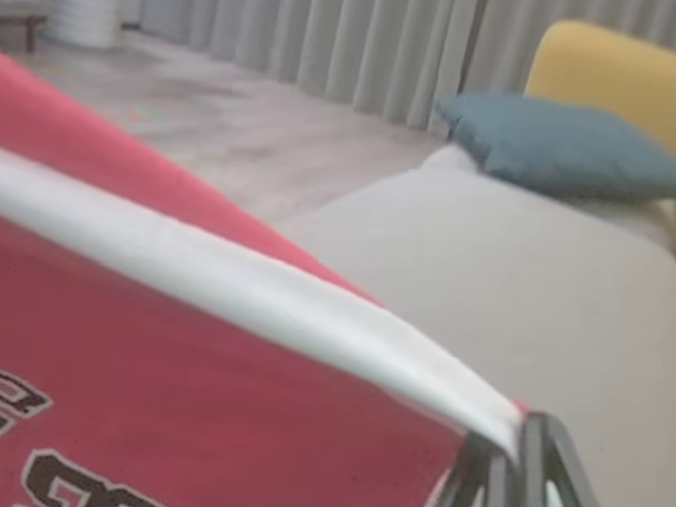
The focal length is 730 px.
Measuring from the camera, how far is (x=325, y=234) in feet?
2.812

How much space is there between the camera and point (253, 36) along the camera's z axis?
3.893 metres

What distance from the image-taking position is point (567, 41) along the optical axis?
2.544m

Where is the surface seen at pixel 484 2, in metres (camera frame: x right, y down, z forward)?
(0.667, -1.124, 3.424)

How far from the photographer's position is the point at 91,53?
3299 millimetres

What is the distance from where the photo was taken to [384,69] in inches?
144.02

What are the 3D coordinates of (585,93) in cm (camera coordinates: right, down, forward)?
(85.2, -56.1, 251.4)

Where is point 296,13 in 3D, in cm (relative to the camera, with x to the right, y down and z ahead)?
(-16.6, -110.9, 378.0)

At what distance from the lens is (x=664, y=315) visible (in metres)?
0.902

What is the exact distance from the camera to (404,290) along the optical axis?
73.8 centimetres

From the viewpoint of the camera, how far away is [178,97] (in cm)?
298.3

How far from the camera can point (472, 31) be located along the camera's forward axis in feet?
11.391
